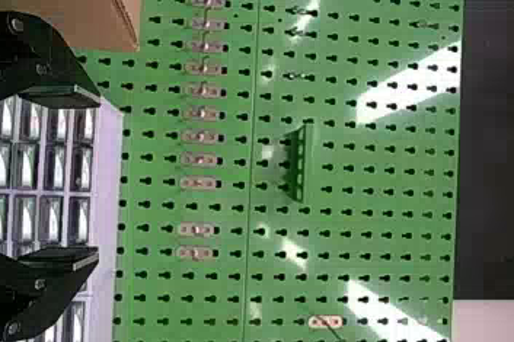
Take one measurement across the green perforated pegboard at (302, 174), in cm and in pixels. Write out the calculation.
Real size ~ 74.9 cm
Opposite edges: (124, 174), (456, 174)
Size in the image = 456 - 124 = 332 px
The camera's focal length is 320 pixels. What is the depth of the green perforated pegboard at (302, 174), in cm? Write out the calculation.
Distance = focal length * real size / size in the image = 320 * 74.9 / 332 = 72.2 cm
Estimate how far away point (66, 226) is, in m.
0.500
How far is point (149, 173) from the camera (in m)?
0.656
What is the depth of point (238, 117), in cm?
68.4
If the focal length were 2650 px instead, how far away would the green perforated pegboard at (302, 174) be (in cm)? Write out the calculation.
Distance = focal length * real size / size in the image = 2650 * 74.9 / 332 = 597.8 cm
